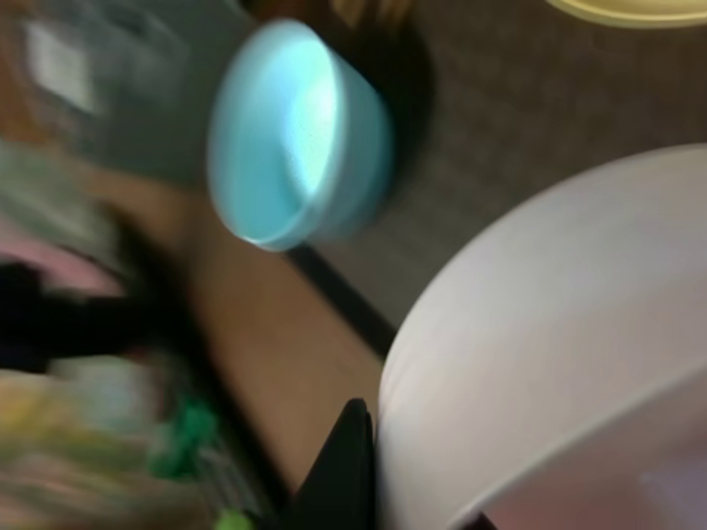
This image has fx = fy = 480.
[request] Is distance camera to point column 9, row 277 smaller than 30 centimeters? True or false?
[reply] false
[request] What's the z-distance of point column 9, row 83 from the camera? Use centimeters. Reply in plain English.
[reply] The z-distance from the camera to point column 9, row 83 is 76.0 centimeters.
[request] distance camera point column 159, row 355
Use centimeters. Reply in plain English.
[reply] The distance between the lens and point column 159, row 355 is 43.8 centimeters.
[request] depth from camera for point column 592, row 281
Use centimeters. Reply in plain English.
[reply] The distance between the lens and point column 592, row 281 is 6.2 centimeters.
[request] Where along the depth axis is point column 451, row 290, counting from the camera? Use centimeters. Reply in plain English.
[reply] The depth of point column 451, row 290 is 8.2 centimeters.
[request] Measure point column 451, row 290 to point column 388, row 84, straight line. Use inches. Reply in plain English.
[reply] The real-world distance between point column 451, row 290 and point column 388, row 84 is approximately 8.6 inches.
